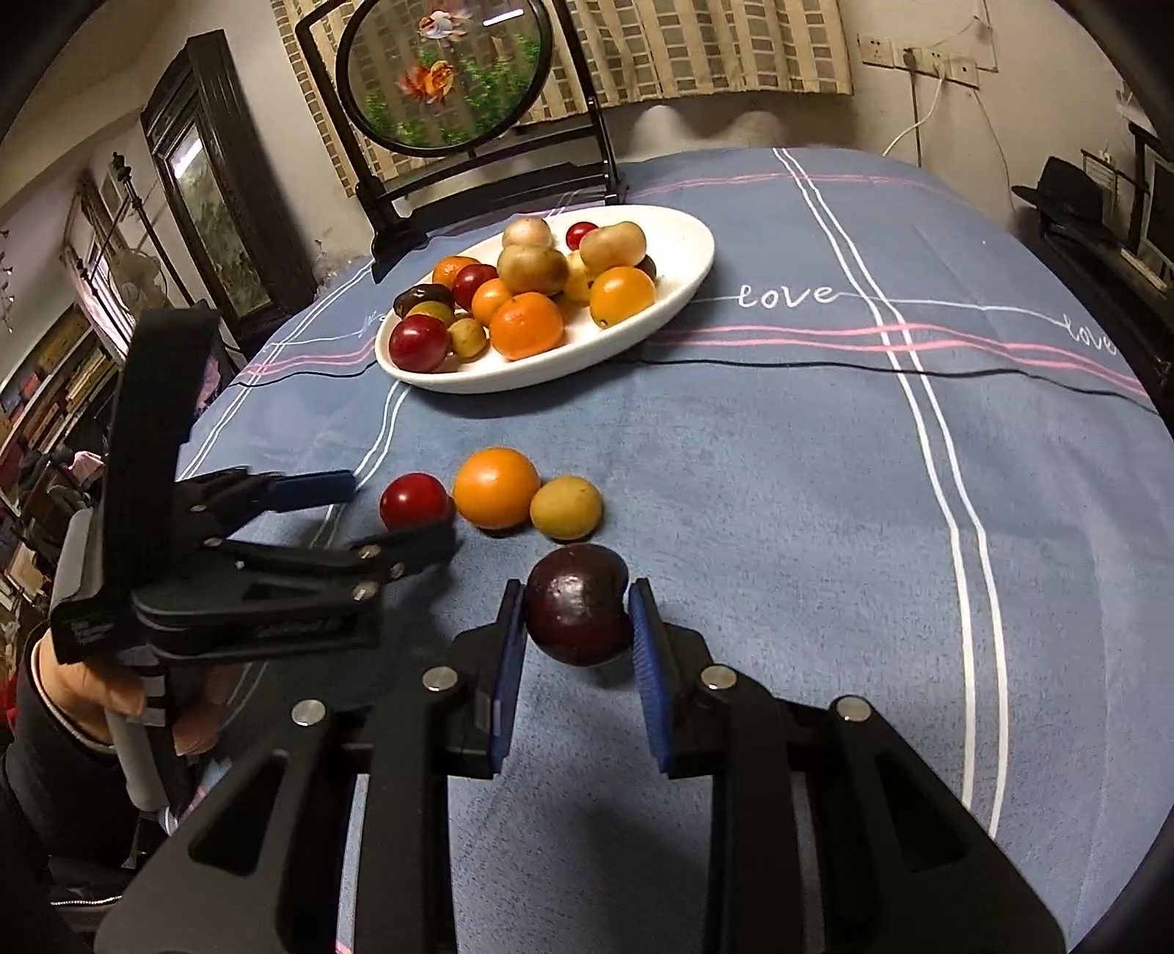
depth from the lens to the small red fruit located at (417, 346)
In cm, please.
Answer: 25.5 centimetres
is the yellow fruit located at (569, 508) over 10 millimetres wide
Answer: Yep
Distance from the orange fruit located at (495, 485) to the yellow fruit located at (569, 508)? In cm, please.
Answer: 3.1 centimetres
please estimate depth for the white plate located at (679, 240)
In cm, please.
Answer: 30.3 centimetres
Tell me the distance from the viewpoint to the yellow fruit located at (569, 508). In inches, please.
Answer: 6.7 inches
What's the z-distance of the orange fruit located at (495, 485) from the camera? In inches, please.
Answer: 6.9 inches
